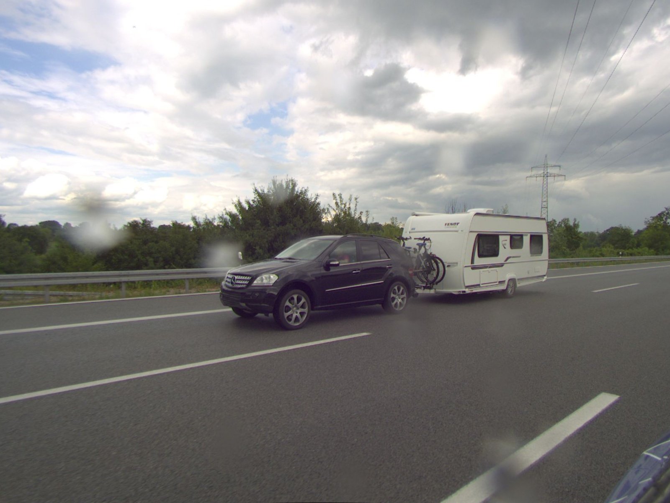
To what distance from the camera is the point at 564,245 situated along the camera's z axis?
50.6m

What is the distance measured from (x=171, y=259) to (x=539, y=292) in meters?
15.7

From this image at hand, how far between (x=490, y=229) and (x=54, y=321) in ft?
35.5

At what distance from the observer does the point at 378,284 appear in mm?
9091

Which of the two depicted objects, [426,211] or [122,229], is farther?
[122,229]

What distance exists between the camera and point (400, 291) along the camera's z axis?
9526 millimetres

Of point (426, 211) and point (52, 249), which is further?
point (52, 249)

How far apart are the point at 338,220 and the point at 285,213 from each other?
3.66m

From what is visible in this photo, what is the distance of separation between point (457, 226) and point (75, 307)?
10.1 m

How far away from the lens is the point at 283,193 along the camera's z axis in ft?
77.7

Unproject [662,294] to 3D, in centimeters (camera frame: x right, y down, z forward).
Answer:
(1061, 133, 1383)

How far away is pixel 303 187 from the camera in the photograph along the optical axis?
23.5 metres

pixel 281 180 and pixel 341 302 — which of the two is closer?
pixel 341 302

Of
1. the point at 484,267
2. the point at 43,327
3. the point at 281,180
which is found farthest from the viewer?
the point at 281,180

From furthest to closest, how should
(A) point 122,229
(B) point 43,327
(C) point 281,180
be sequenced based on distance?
(C) point 281,180 → (A) point 122,229 → (B) point 43,327

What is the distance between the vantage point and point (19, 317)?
8277mm

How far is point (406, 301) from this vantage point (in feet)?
32.4

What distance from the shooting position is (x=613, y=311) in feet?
32.6

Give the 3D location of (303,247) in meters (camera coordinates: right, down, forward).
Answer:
(-0.73, -0.09, 9.70)

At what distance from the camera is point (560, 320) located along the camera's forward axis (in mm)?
8653

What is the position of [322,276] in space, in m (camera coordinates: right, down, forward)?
(-0.24, 0.46, 7.94)

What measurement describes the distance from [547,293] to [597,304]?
2640 millimetres

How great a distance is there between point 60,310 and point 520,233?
12912 millimetres
